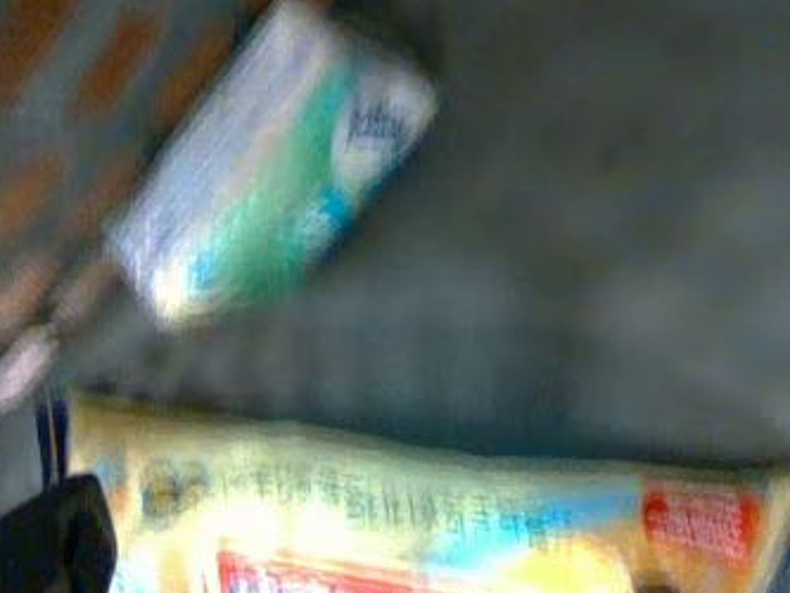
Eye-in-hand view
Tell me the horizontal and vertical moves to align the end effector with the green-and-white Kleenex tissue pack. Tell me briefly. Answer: About 3.9 centimetres left and 1.4 centimetres up.
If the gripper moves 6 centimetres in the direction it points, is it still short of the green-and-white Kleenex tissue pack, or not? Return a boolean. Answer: true
